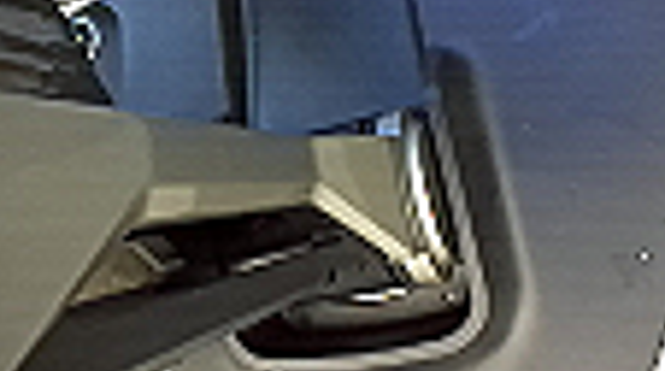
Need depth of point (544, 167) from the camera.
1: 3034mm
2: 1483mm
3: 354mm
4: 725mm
3: 354mm
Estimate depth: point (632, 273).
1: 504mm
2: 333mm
2: 333mm
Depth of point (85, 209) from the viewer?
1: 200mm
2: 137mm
2: 137mm
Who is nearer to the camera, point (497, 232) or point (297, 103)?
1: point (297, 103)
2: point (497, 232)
2: point (497, 232)
